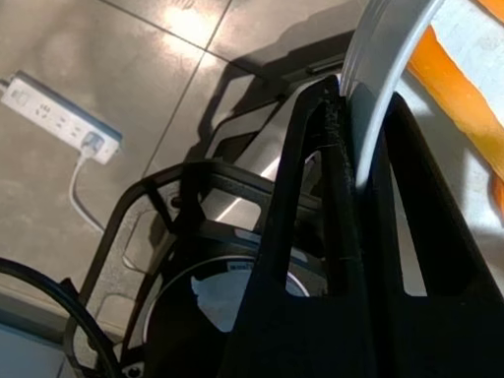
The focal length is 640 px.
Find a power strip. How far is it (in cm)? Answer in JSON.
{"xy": [29, 97], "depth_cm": 109.9}
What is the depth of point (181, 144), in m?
1.19
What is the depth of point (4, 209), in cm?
120.1
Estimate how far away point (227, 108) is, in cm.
117.2
